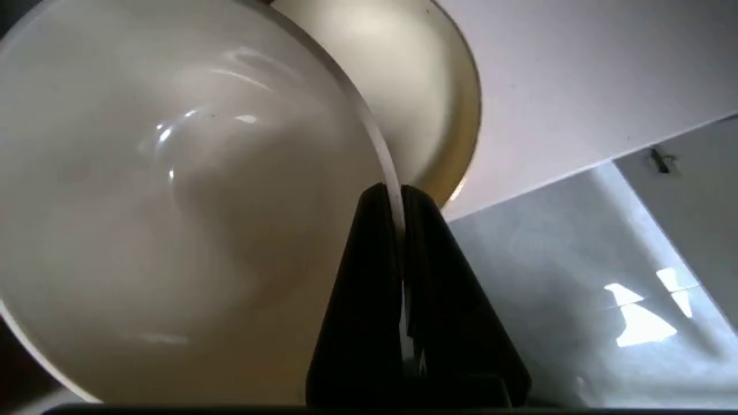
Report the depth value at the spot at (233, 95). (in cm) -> about 16.3 cm
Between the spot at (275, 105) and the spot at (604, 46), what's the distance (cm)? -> about 15.2 cm
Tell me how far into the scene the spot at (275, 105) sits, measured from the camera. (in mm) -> about 161 mm
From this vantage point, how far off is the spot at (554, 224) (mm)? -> about 567 mm
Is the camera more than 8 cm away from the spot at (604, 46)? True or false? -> true
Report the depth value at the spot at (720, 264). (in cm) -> about 37.6 cm
